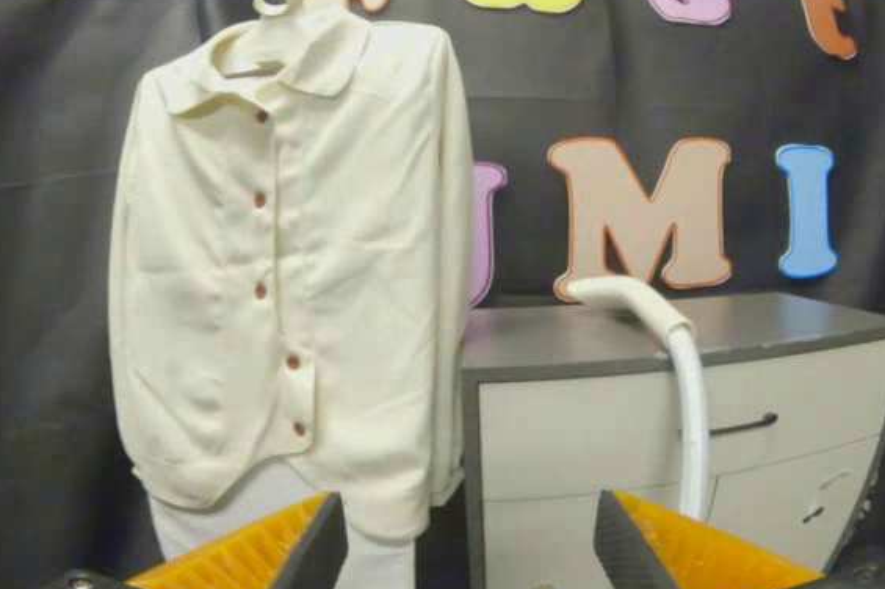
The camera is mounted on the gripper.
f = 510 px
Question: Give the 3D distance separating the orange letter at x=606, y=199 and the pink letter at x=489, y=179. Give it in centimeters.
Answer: 20.9 cm

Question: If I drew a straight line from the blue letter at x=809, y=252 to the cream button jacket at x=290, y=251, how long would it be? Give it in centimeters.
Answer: 96.3 cm

